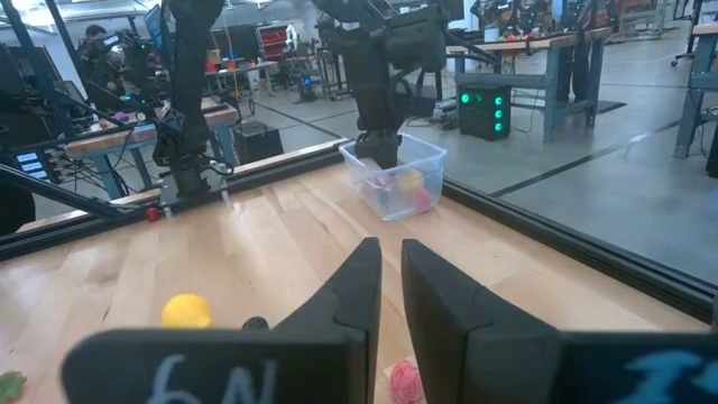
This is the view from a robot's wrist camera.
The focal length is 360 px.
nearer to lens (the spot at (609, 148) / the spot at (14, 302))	The spot at (14, 302).
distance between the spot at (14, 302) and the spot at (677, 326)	76.0 centimetres.
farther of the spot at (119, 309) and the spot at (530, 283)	The spot at (119, 309).
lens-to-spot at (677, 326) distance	29.9 centimetres.
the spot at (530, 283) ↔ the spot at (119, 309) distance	47.9 centimetres.
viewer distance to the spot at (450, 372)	6.9 centimetres.
